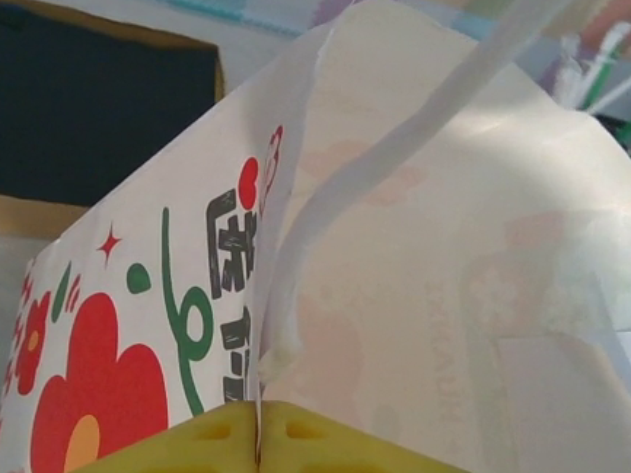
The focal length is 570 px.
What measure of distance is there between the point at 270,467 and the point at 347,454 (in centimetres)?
1.0

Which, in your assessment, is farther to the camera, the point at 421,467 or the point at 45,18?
the point at 45,18

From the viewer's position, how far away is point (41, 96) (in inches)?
17.22

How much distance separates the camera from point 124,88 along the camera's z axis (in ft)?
1.57

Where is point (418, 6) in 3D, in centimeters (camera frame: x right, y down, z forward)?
(12.8, -28.7, 71.8)

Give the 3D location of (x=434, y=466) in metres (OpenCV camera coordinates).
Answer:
(0.014, 0.028, 0.071)

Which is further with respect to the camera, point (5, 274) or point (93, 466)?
point (5, 274)

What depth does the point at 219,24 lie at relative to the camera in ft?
2.14

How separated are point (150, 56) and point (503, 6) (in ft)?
1.52

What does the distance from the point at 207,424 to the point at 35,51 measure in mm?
472

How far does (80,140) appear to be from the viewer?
0.43 m

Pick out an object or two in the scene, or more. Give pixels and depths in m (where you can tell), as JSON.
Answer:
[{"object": "white paper bag", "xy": [451, 272]}, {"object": "black-filled box", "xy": [86, 106], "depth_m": 0.450}]

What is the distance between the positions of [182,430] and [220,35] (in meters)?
0.63

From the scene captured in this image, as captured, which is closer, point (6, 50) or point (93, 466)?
point (93, 466)

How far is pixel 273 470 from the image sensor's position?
0.224 feet

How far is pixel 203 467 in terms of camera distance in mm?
70

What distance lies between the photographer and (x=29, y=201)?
0.37 m

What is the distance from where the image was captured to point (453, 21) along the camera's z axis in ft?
2.44
